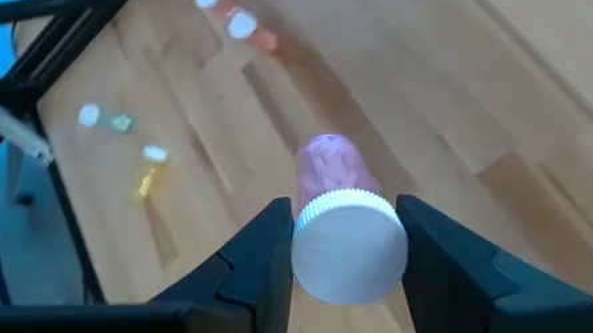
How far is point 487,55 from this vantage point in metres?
0.371

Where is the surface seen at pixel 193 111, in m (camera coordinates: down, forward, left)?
(-0.067, 0.518, 0.123)

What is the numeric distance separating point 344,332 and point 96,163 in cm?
39.4

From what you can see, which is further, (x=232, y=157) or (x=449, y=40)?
(x=232, y=157)

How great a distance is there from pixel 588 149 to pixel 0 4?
0.657 metres

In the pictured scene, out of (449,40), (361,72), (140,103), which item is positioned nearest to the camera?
(449,40)

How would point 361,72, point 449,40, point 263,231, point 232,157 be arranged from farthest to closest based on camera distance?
point 232,157 → point 361,72 → point 449,40 → point 263,231

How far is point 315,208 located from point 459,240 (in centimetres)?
3.0

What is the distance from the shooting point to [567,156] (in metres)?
0.338

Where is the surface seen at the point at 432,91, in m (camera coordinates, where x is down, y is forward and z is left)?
(-0.069, 0.390, -0.125)

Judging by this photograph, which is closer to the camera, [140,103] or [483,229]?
[483,229]

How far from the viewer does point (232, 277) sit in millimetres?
67

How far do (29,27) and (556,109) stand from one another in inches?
29.11

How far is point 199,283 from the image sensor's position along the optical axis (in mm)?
65

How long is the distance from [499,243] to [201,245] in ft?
1.008

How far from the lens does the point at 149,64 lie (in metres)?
0.561

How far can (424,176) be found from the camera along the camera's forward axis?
388 millimetres

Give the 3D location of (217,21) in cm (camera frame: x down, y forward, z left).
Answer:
(-17.5, 51.5, 9.5)

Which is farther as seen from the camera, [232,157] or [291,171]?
[232,157]

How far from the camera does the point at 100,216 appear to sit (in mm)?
573

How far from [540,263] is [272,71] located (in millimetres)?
314

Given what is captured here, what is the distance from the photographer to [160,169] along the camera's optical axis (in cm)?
53.3

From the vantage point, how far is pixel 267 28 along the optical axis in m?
0.481
